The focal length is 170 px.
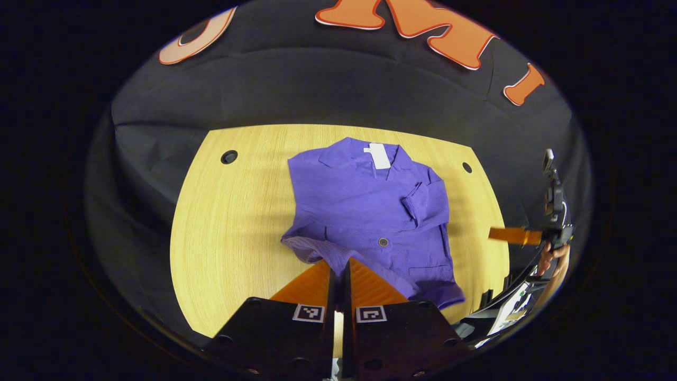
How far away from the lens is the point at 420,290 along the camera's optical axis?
302 mm

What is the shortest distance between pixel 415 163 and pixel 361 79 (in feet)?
1.15

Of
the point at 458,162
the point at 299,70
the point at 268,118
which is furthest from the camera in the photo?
the point at 458,162

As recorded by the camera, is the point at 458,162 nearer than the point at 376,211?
No

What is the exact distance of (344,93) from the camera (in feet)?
1.36

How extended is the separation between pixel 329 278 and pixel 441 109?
64.2 centimetres

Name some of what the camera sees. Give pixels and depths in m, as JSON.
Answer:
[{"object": "purple garment", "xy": [365, 206], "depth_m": 0.423}]

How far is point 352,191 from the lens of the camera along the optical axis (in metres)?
0.45

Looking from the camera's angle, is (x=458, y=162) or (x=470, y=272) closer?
(x=470, y=272)

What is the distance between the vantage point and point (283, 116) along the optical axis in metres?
0.49

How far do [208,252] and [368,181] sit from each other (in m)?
0.49

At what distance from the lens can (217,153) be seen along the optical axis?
0.47 metres

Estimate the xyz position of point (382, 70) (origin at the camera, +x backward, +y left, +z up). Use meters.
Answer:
(-0.319, -0.115, 0.369)

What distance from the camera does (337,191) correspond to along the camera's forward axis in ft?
1.45

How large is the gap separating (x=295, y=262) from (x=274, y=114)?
0.51m

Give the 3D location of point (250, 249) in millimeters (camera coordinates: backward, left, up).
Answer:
(-341, 206, -149)

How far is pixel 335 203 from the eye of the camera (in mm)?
420

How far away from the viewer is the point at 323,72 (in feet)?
1.07
